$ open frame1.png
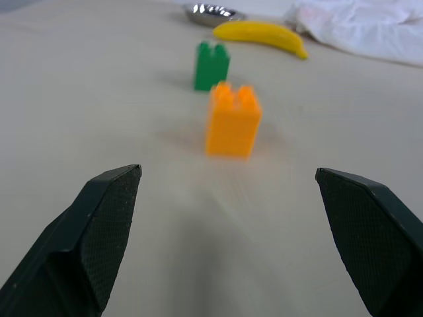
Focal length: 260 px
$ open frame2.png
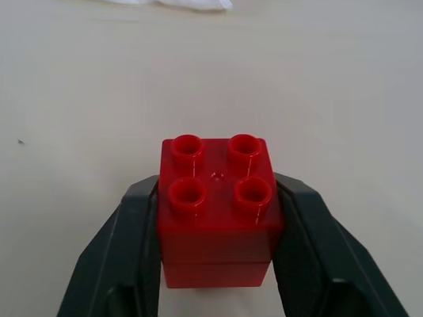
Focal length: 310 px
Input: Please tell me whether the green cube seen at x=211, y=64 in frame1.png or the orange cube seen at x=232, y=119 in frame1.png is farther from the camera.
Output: the green cube
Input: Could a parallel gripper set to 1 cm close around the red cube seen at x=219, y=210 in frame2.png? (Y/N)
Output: N
